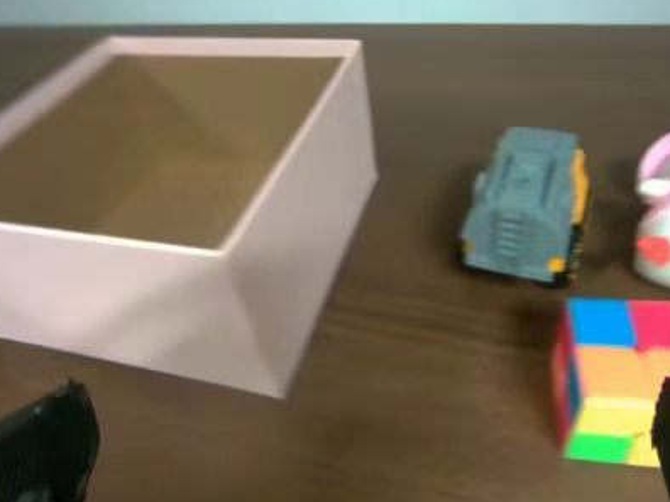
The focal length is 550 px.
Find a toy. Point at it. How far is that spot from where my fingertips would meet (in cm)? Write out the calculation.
Where the fingertips would meet: pixel (361, 414), depth ≈ 9.5 cm
Toy: pixel (530, 190), depth ≈ 26.6 cm
Forward = object depth - fingertip depth = 26.6 - 9.5 = 17.1 cm
Right of the fingertips ≈ 8.2 cm
Down from the fingertips ≈ -4.6 cm
Distance = √(forward² + right² + down²) = √(17.1² + 8.2² + (-4.6)²) = 19.5 cm
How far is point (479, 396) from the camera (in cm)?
26.3
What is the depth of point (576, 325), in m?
0.228
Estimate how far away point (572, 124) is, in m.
0.430
